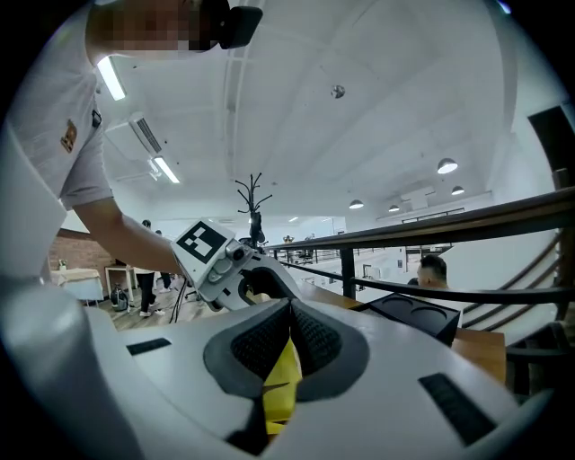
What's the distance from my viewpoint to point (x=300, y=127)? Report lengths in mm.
3156

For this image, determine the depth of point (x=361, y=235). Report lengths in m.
0.566

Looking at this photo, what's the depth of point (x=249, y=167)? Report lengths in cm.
470.0

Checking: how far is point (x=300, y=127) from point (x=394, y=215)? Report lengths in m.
7.423

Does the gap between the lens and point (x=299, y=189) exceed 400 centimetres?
yep

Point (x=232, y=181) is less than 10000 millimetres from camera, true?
yep

